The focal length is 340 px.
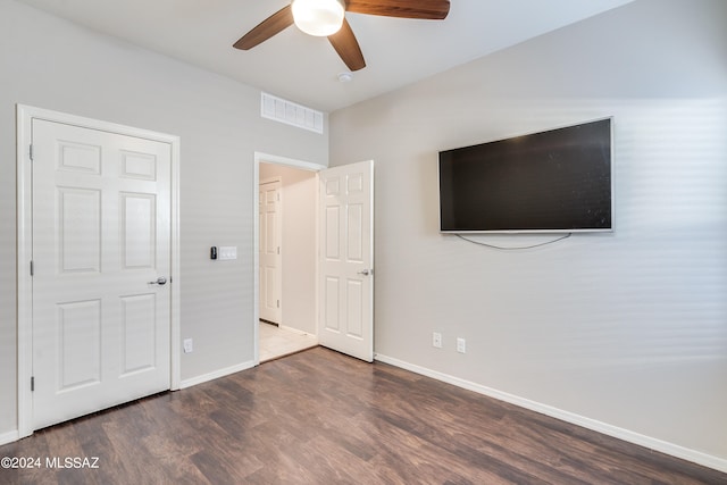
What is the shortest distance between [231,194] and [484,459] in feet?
9.30

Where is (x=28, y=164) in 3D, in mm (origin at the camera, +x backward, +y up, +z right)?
(-2146, 498, -2125)

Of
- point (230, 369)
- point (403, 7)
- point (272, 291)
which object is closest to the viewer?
point (403, 7)

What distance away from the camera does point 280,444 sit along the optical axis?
2.09 m

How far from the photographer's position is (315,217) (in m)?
4.07

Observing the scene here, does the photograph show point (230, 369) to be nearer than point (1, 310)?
No

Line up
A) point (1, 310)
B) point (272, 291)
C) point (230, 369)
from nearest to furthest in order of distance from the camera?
point (1, 310), point (230, 369), point (272, 291)

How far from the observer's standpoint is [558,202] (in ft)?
7.60

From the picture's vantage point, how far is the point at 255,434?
2.19m

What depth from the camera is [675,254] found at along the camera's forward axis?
2.00m

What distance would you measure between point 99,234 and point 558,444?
3391mm

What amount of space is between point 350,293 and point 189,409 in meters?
1.72

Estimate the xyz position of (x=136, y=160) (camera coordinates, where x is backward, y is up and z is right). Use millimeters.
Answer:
(-2600, 629, -1743)

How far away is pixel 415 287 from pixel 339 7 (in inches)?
91.4

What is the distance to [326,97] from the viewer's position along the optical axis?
11.5ft

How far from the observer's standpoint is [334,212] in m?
3.74

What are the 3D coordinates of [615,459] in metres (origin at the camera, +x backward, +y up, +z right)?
(-1.97, -1.26, 1.46)

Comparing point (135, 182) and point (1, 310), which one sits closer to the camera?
point (1, 310)

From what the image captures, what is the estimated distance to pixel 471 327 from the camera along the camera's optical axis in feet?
9.33

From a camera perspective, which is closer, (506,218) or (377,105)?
(506,218)

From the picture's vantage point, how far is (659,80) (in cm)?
204

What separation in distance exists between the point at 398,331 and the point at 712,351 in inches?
86.8

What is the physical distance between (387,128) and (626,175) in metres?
2.05
